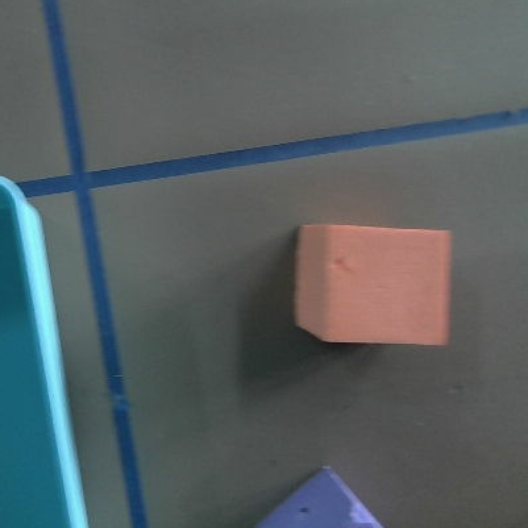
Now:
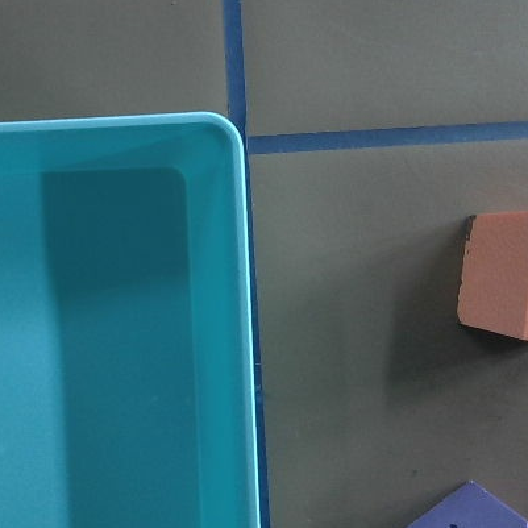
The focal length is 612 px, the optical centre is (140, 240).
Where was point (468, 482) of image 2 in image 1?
[322, 468]
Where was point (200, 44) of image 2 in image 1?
[39, 94]
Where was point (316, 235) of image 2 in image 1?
[161, 255]
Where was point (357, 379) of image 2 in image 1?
[211, 382]
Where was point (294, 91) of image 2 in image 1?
[128, 129]
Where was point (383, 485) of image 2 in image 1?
[245, 476]
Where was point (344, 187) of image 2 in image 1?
[182, 211]
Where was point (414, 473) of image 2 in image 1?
[272, 463]
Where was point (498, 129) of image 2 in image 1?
[318, 145]
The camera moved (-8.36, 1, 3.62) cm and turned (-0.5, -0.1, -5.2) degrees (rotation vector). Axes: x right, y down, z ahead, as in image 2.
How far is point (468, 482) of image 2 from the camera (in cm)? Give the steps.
Same point in image 1: (322, 468)
Lens distortion: small
With the camera's turn undone = (322, 468) rotated by (0.5, 0.1, 5.2) degrees = (301, 478)
Parallax in x = 301 - 468 = -167 px
Pixels from centre = 301 - 140 = 161 px
Depth = (focal length × move right - pixels from centre × move ahead) / parallax = (612 × (-8.36) - 161 × 3.62) / (-167) = (-5116.32 - 582.82) / (-167) = -5699.14 / (-167) = 34.1 cm
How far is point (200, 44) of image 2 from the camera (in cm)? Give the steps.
Same point in image 1: (39, 94)
Lens distortion: small
With the camera's turn undone = (39, 94) rotated by (0.5, 0.1, 5.2) degrees = (54, 80)
Parallax in x = 54 - 200 = -146 px
Pixels from centre = 54 - 140 = -86 px
Depth = (focal length × move right - pixels from centre × move ahead) / parallax = (612 × (-8.36) - (-86) × 3.62) / (-146) = (-5116.32 - (-311.32)) / (-146) = -4805 / (-146) = 32.9 cm
